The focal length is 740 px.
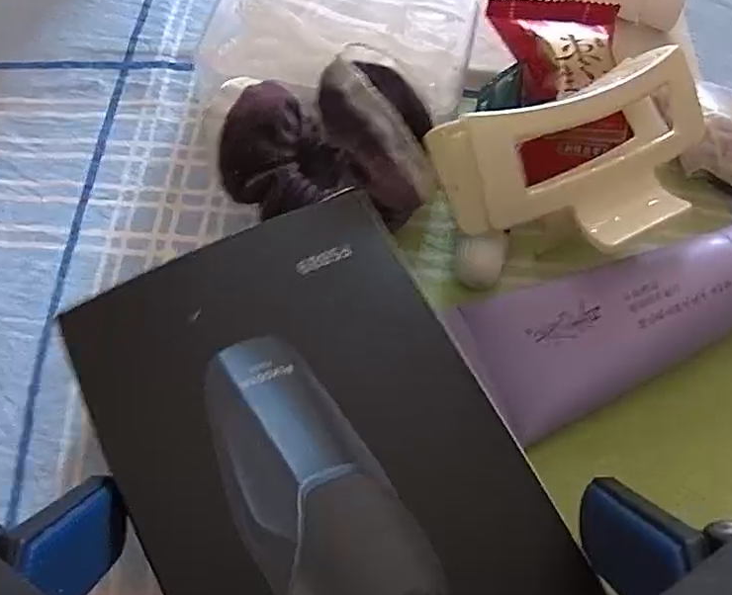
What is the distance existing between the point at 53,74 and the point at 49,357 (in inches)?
4.30

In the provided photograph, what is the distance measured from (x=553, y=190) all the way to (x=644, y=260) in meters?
0.036

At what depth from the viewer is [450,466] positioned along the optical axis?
5.67 inches

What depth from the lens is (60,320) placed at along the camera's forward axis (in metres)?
0.153

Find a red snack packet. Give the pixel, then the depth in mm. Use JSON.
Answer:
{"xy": [553, 49], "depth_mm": 222}

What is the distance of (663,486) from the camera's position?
0.188 m

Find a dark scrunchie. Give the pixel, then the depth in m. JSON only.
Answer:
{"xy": [318, 142], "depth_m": 0.195}

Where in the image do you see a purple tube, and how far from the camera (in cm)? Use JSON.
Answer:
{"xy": [633, 322], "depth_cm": 19.1}

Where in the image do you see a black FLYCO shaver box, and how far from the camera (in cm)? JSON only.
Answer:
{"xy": [325, 459], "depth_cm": 14.3}

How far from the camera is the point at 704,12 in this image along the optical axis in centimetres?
27.6

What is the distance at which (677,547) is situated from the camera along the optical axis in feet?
0.330

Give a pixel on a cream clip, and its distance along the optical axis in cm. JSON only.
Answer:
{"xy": [564, 153], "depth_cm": 19.7}

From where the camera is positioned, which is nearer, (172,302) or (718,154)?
(172,302)

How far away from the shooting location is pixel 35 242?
0.693 feet

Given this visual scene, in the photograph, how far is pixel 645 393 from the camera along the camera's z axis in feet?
0.658

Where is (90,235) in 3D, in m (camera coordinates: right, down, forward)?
(-0.084, -0.019, 0.213)

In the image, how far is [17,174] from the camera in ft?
0.728

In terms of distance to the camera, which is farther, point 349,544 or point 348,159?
point 348,159

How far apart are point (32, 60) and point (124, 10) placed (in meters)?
0.040

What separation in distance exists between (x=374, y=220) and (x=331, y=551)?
75 mm

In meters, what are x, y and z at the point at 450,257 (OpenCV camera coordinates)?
(0.025, -0.012, 0.218)

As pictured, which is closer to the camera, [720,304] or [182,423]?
[182,423]
